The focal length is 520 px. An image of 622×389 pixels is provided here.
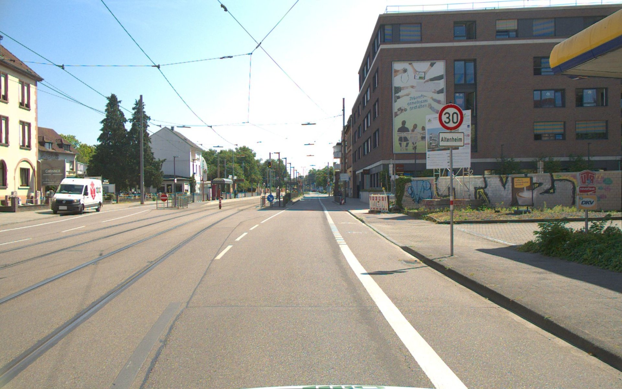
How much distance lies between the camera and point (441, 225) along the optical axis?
21.6 metres

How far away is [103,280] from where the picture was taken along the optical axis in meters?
9.08

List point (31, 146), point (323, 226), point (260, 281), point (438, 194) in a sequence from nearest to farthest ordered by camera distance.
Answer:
point (260, 281)
point (323, 226)
point (438, 194)
point (31, 146)

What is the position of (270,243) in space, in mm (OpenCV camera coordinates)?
(-1349, 1479, 15661)

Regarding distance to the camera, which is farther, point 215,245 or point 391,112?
point 391,112

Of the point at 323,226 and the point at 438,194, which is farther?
the point at 438,194

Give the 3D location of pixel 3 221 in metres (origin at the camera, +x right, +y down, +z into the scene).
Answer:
(-17.72, 1.62, 29.60)

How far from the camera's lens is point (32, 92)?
47.2 m

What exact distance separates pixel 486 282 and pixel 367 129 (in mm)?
55479

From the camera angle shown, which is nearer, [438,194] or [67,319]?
[67,319]

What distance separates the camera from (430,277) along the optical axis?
9.66 m

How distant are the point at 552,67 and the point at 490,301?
38.6 ft

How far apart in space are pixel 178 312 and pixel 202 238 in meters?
10.8

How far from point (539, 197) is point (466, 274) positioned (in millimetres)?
19502

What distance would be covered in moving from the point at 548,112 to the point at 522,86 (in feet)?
11.1

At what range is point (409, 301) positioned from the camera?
294 inches

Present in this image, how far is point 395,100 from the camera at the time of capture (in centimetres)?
5019

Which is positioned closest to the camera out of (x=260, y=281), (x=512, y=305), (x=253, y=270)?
(x=512, y=305)

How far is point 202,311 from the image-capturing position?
22.0ft

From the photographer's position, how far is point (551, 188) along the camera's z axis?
85.5ft

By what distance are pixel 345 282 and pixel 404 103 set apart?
4299cm

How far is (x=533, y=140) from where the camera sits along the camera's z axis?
1931 inches

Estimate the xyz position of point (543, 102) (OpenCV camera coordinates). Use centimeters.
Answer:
(2523, -945, 5813)
